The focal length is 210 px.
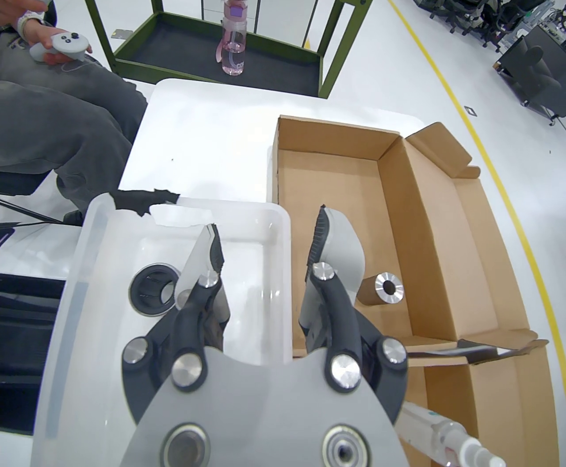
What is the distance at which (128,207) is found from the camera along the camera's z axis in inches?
8.61

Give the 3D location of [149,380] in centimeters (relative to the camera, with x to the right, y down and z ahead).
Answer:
(-3.8, 4.7, 6.1)

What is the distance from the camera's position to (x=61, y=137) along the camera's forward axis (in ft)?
1.202

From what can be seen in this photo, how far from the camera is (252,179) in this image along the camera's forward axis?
0.354 meters

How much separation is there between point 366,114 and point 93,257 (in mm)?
536

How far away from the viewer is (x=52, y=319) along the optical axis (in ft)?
1.575

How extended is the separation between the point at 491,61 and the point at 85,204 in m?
4.445

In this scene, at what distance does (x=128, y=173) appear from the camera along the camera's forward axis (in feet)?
1.060

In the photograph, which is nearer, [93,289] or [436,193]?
[93,289]

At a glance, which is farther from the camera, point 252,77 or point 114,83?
point 252,77

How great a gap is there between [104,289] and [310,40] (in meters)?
2.217

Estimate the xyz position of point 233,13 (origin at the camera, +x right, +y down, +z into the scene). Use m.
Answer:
(-0.121, -0.607, 0.571)

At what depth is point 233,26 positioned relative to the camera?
606 millimetres

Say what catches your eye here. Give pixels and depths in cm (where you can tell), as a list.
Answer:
- black ring (141, 290)
- metal sleeve (382, 290): 25.6 cm
- matt brown cardboard box (335, 199): 35.7 cm
- glossy translucent plastic tub (239, 206): 22.4 cm

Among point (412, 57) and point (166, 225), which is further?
point (412, 57)

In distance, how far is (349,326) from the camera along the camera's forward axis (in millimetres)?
68

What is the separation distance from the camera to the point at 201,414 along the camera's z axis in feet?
0.159

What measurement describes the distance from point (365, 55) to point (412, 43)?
88.6cm
